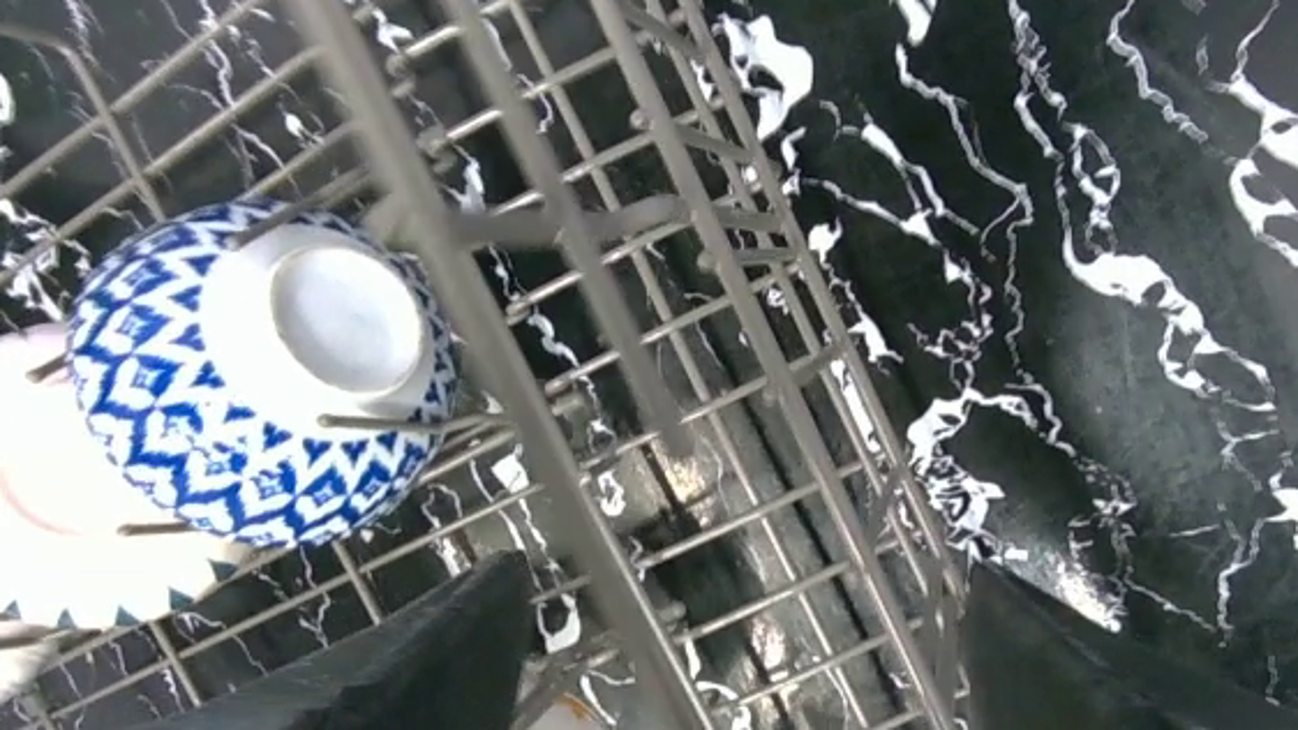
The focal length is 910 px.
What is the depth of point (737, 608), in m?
0.37
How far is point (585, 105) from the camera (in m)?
0.33
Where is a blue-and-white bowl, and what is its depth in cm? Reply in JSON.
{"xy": [213, 349], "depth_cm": 24.7}
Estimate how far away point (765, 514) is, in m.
0.35
